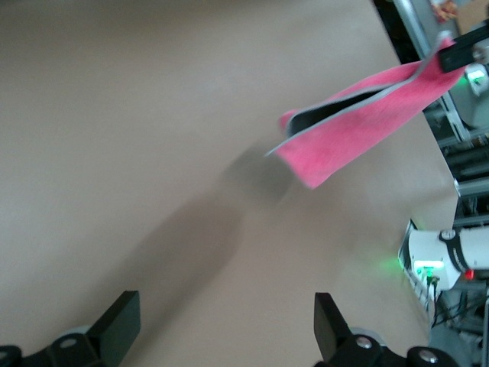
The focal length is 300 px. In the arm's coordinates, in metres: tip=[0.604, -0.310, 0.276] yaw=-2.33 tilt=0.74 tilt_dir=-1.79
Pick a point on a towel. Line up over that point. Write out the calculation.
Towel: pixel (330, 133)
Spot straight below the gripper: (104, 282)
Gap right in the picture ≈ 0.224 m
Gap up in the picture ≈ 0.193 m
Picture right, in the arm's axes = (cos(yaw), sin(yaw)) = (cos(-2.33), sin(-2.33)) = (-0.688, -0.725)
Picture up, in the arm's axes = (-sin(yaw), cos(yaw)) = (0.725, -0.688)
Move = gap right × picture right + gap up × picture up = 0.224 × (-0.688, -0.725) + 0.193 × (0.725, -0.688) = (-0.014, -0.295) m
Target = tip + move = (0.604, -0.310) + (-0.014, -0.295) = (0.590, -0.605) m
Distance to move = √((-0.014)² + (-0.295)²) = 0.295 m
Lined up before the move (within 0.02 m)? 0.295 ≥ 0.02, so no
